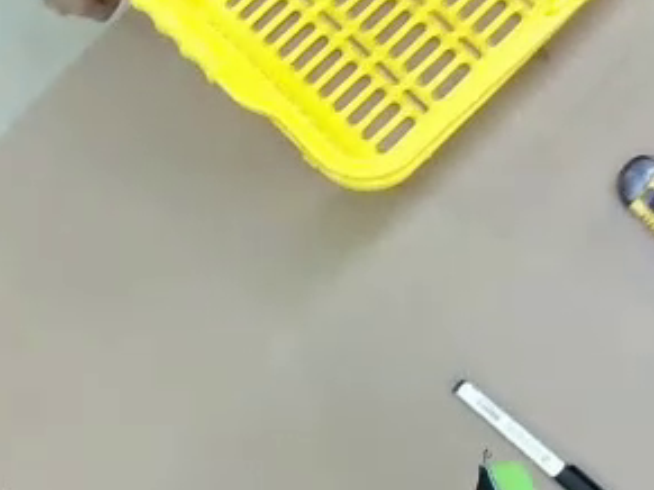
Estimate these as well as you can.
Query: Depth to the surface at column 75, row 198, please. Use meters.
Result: 0.560
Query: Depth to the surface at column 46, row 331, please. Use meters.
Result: 0.549
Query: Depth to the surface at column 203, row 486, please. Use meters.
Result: 0.524
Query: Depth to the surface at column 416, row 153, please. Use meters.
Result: 0.345
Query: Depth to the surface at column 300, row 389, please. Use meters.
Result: 0.529
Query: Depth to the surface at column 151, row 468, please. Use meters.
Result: 0.529
